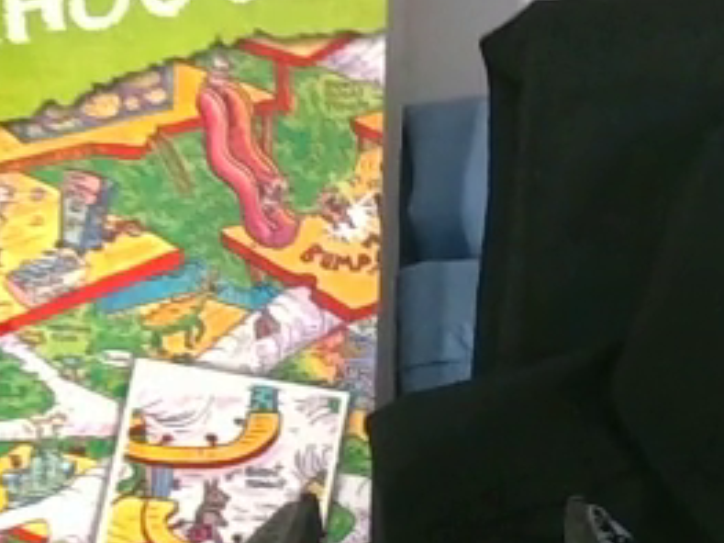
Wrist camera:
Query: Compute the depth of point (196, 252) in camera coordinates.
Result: Approximately 19.5 centimetres.
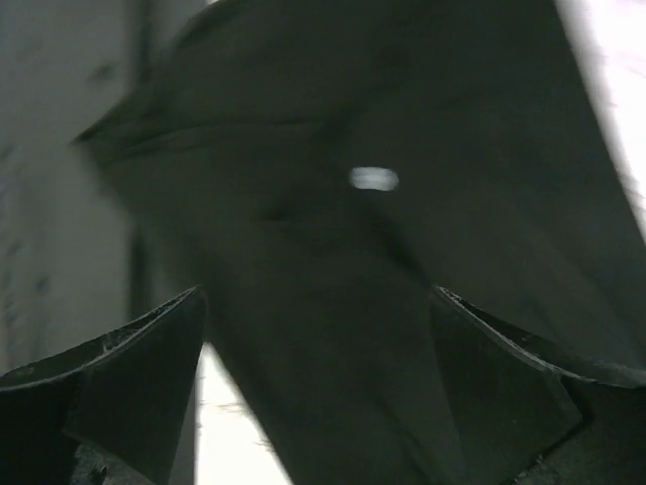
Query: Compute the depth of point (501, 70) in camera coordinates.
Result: Approximately 21.8 centimetres.
